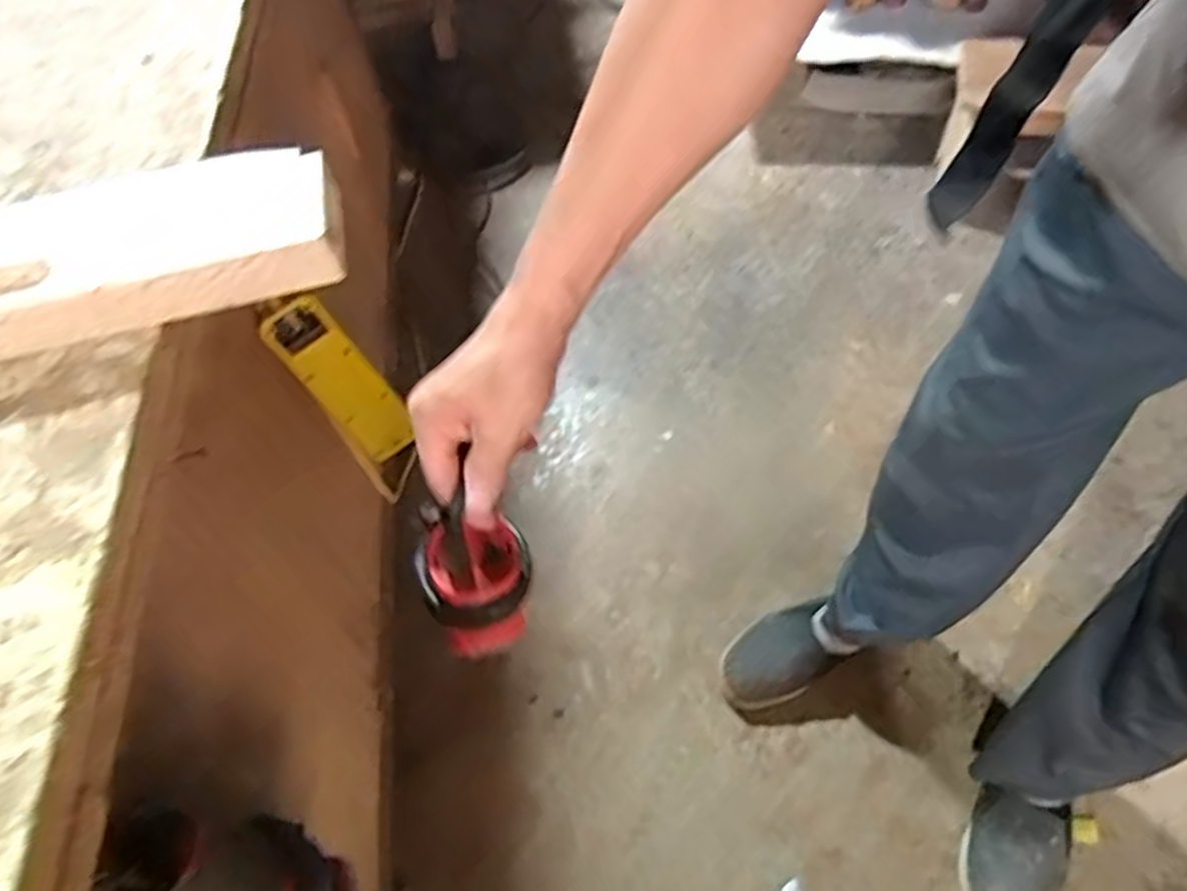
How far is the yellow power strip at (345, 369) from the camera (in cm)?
84.2
